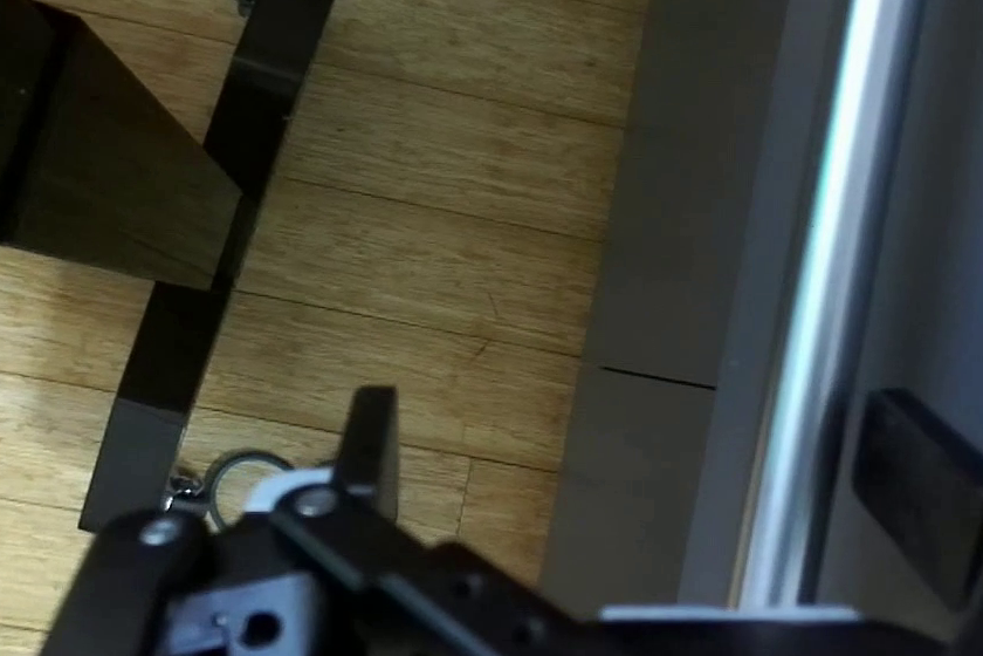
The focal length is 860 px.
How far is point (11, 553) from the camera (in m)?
0.946
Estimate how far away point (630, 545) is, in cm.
62.0
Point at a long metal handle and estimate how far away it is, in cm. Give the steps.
Location: (816, 354)
Edges: (803, 246), (873, 259)
Size in the image = √((873 - 803)² + (259 - 246)²) = 71 px
Real size ≈ 1.2 cm
Depth = focal length · real size / size in the image = 860 · 1.2 / 71 = 14.5 cm
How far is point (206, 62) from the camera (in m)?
0.961
